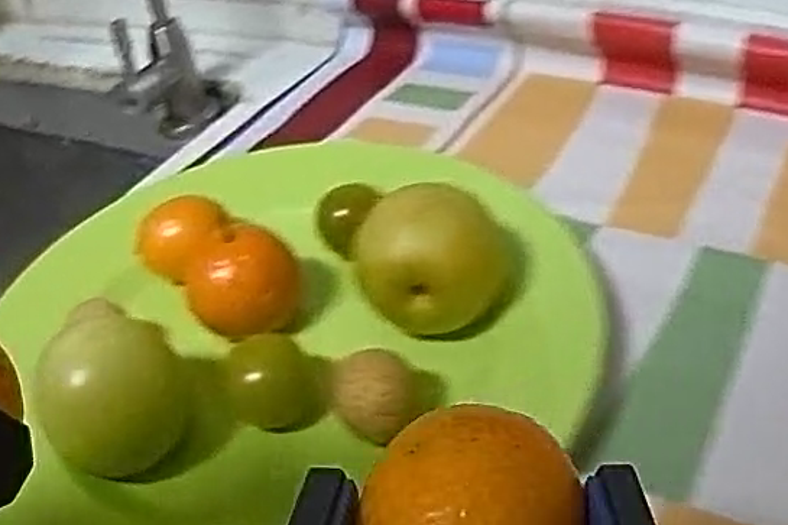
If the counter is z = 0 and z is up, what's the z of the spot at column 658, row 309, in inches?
Its height is 0.0 inches.
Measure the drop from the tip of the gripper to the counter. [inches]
The tips are 3.9 inches up.
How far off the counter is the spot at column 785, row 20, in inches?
It's 1.6 inches up.
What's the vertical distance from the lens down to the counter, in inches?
The camera is at 8.1 inches.
